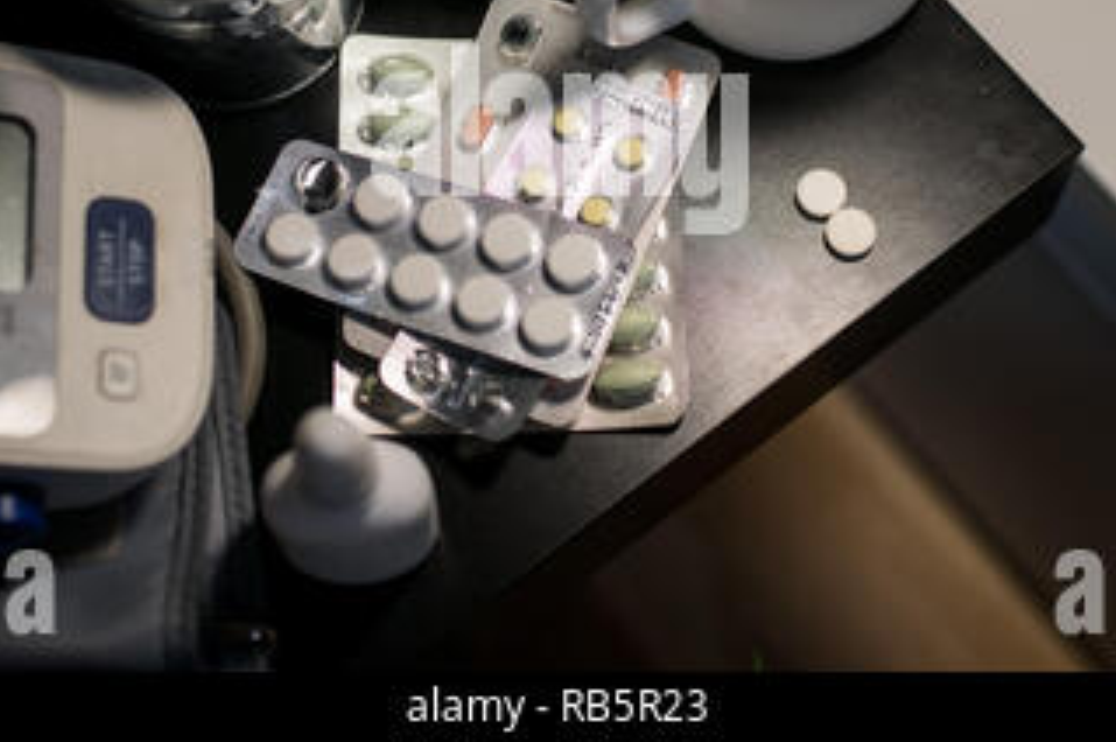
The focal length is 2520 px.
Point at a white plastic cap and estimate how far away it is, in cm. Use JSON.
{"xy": [348, 502], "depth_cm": 59.5}
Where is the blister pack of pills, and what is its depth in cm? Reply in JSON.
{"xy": [439, 260], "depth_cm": 62.6}
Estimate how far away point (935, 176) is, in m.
0.665
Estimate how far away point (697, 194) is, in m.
0.664
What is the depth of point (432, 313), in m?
0.620
